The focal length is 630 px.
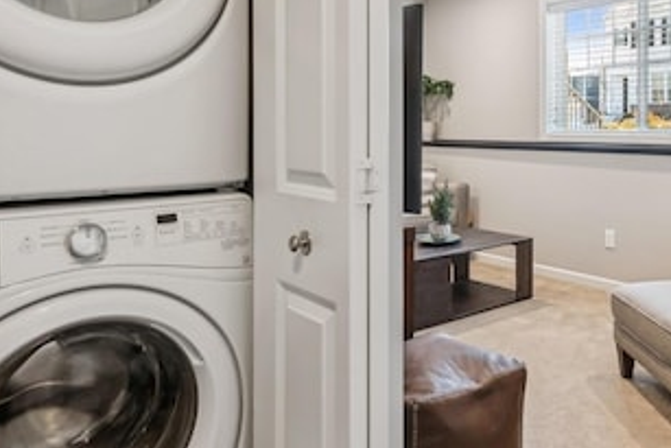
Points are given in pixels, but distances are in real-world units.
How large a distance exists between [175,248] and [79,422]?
388 millimetres

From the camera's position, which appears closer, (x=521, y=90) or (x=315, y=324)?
(x=315, y=324)

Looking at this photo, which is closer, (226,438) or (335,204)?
(335,204)

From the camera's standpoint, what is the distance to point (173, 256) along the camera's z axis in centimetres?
138

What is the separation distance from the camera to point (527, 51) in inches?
177

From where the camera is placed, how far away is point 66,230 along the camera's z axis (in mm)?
1288

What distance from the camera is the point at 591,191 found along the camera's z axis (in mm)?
4048

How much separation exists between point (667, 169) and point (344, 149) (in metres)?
3.13

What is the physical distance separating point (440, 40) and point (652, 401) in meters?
3.73

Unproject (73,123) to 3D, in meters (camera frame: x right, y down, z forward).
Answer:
(-0.46, -0.19, 1.27)

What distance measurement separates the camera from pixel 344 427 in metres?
1.18

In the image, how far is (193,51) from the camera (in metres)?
1.35

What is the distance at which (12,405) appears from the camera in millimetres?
1380

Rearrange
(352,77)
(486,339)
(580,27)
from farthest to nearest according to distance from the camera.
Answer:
1. (580,27)
2. (486,339)
3. (352,77)

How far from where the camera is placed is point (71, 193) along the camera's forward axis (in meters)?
1.31

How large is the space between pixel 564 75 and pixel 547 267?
141 cm

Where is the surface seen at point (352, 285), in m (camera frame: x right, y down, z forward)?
(0.04, 0.10, 1.14)

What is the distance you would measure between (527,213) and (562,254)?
438mm

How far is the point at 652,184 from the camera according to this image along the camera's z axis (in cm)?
363

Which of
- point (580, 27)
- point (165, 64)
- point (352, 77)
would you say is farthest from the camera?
point (580, 27)

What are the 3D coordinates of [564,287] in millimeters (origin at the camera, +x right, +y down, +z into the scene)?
(1568, 438, 4170)

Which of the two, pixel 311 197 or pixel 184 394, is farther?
pixel 184 394

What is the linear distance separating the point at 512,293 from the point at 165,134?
3.15 metres
